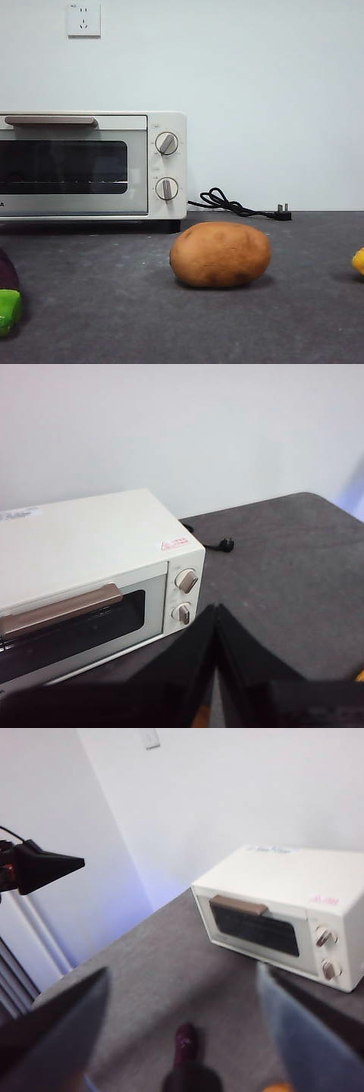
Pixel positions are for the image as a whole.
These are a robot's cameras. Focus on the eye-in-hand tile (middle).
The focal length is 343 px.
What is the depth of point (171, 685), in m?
0.067
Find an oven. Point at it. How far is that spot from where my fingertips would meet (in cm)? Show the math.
Where the fingertips would meet: pixel (217, 629), depth ≈ 12.3 cm
Oven: pixel (79, 569), depth ≈ 44.5 cm
Ahead = object depth - fingertip depth = 44.5 - 12.3 = 32.2 cm
Right of the fingertips ≈ -17.5 cm
Down from the fingertips ≈ 0.0 cm
Straight-line distance = √(ahead² + right² + down²) = √(32.2² + (-17.5)² + 0.0²) = 36.6 cm
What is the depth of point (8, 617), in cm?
38.6
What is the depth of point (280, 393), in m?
0.906
